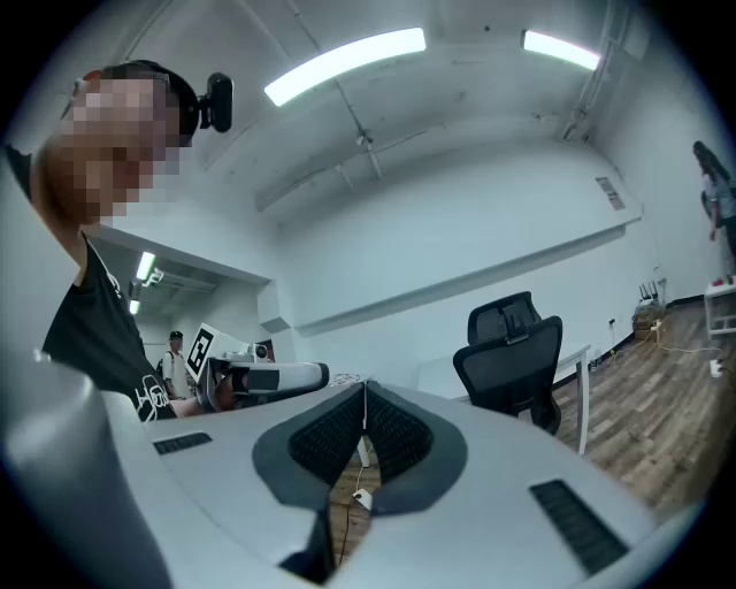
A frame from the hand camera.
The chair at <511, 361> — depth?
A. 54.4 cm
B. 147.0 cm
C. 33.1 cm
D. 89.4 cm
A. 54.4 cm
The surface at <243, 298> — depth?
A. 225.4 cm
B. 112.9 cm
A. 225.4 cm
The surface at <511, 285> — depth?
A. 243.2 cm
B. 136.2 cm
B. 136.2 cm
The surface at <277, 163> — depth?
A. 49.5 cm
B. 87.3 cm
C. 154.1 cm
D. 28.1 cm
C. 154.1 cm
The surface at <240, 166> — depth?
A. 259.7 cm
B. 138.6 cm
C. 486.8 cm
B. 138.6 cm
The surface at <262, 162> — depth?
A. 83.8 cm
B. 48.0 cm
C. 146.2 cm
C. 146.2 cm
